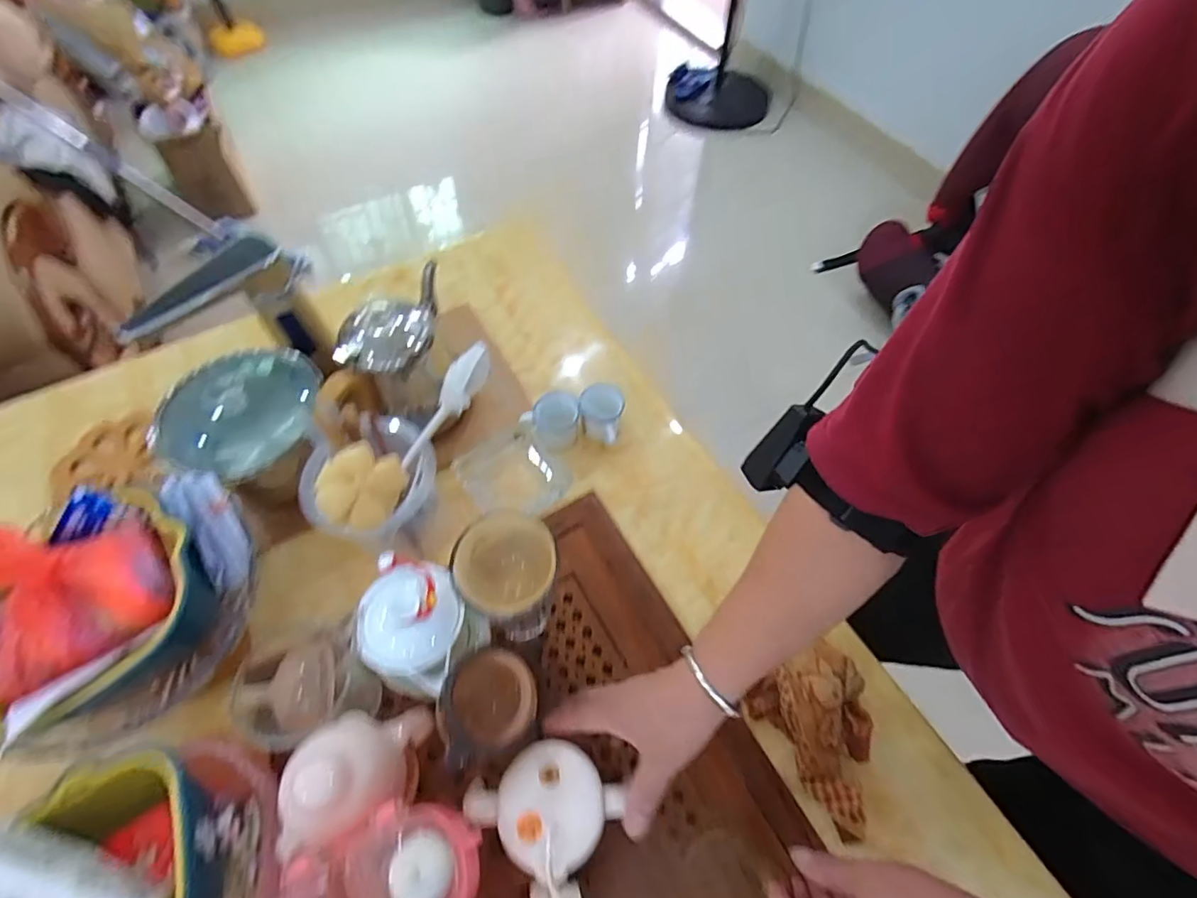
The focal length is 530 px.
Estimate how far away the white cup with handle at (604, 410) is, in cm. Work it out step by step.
Opposite edges: (604, 383), (605, 445)
True size ~ 7.5 cm
Apparent size = sqrt((605 - 604)**2 + (445 - 383)**2) = 62 px
Distance = focal length * true size / apparent size = 530 * 7.5 / 62 = 64.1 cm
